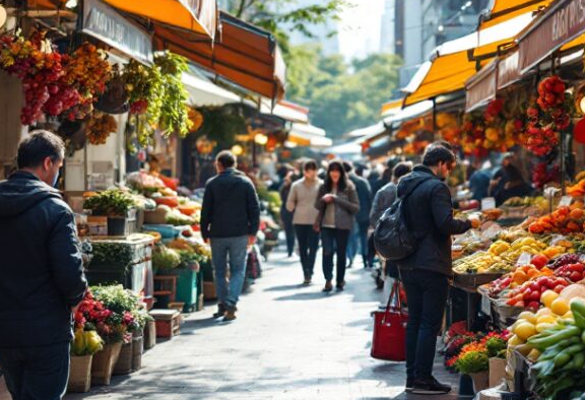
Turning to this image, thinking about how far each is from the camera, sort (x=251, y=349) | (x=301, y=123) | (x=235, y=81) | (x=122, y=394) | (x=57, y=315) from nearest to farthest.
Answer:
(x=57, y=315) → (x=122, y=394) → (x=251, y=349) → (x=235, y=81) → (x=301, y=123)

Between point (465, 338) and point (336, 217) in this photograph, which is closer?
point (465, 338)

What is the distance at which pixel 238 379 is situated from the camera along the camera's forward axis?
429 inches

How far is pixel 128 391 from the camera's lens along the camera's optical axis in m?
10.3

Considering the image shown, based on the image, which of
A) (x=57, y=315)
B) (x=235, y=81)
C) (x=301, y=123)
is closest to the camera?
(x=57, y=315)

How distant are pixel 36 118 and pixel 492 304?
4.54m

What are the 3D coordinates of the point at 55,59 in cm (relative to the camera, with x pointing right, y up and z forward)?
(-213, 126, 1027)

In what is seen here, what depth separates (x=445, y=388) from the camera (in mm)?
10165

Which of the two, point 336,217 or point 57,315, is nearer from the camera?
point 57,315

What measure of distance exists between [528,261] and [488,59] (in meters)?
4.14

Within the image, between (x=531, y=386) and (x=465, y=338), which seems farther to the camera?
(x=465, y=338)

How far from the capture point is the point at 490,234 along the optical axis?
14163 millimetres

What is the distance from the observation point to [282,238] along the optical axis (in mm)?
38225

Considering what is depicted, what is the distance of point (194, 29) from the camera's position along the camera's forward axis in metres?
11.6

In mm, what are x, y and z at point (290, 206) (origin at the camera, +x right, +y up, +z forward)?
(-24, -115, 19823)

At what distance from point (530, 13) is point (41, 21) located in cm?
539

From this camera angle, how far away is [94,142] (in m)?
13.2

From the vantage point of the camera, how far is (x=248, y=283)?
66.3 ft

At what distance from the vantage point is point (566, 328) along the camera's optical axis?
6.56 metres

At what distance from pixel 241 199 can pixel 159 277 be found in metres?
1.75

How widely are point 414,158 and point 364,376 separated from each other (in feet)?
69.4

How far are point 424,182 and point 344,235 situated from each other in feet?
31.2

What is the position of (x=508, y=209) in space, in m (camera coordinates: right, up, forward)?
(3.18, -0.14, 16.63)
